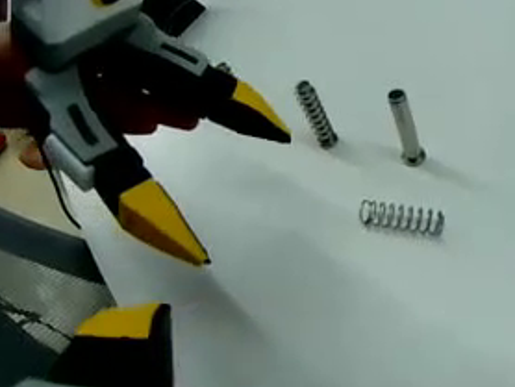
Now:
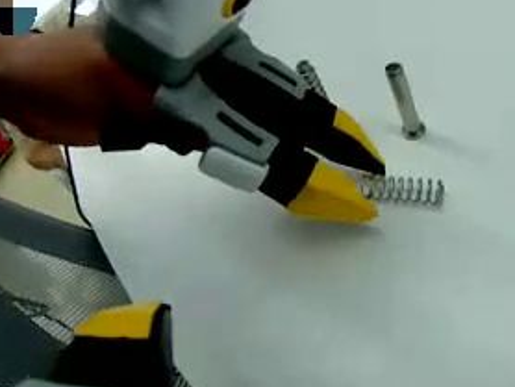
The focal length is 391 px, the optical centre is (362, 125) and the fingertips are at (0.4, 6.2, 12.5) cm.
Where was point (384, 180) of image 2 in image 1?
[384, 206]
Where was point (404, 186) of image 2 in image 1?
[404, 213]
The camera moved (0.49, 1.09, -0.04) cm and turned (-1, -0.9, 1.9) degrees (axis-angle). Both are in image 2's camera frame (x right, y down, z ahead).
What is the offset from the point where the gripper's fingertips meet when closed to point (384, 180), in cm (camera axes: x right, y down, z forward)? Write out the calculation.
Match in image 1: (384, 206)
Lens distortion: too large to triangulate
Depth by eye ≈ 24.7 cm
Right of the camera = (x − centre x) × depth / focal length = (384 − 362) × 24.7 / 391 = 1.4 cm
Down from the camera = (y − centre y) × depth / focal length = (180 − 125) × 24.7 / 391 = 3.5 cm
From the fingertips = (right, down, depth) − fingertips = (1.4, 3.5, 24.7) − (0.4, 6.2, 12.5) = (1.0, -2.7, 12.2) cm
Between the fingers? no
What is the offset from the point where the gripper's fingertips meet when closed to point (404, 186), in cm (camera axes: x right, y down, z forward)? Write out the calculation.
Match in image 1: (404, 213)
Lens distortion: small
Corrected for the turn = (404, 213) rotated by (1, 0.9, -1.9) degrees = (413, 204)
Shift in y = 204 − 186 = 18 px
Pixels from centre = 204 − 125 = 79 px
Depth = (focal length × move down − pixels from centre × move ahead) / shift = (391 × 1.09 − 79 × (-0.04)) / 18 = (426.19 − (-3.16)) / 18 = 429.35 / 18 = 23.9 cm
Right of the camera = (x − centre x) × depth / focal length = (404 − 362) × 23.9 / 391 = 2.6 cm
Down from the camera = (y − centre y) × depth / focal length = (186 − 125) × 23.9 / 391 = 3.7 cm
From the fingertips = (right, down, depth) − fingertips = (2.6, 3.7, 23.9) − (0.4, 6.2, 12.5) = (2.2, -2.5, 11.4) cm
Between the fingers? no
